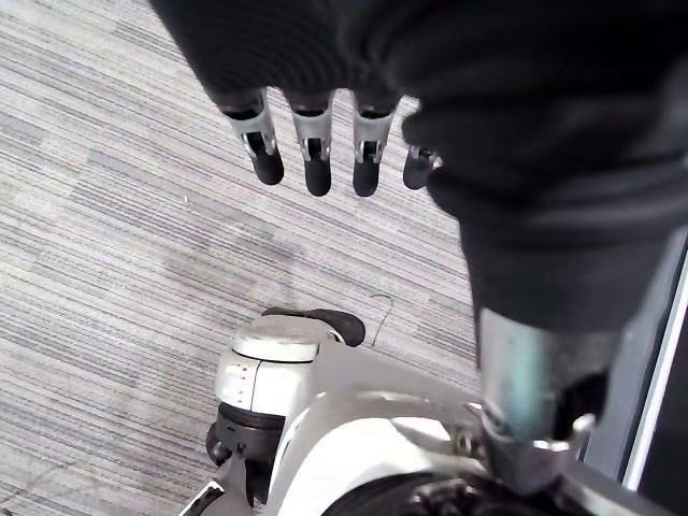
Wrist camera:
Between the spot at pixel (x=110, y=288) and the spot at pixel (x=377, y=426), the one that lies farther from the camera is the spot at pixel (x=110, y=288).
Relative to the camera, the spot at pixel (x=9, y=86) sits at a depth of 54.5 cm.
The z-distance from the camera to the spot at pixel (x=12, y=313) is 51.9 cm.
From the lens, the spot at pixel (x=220, y=288) is about 56.3 cm away.
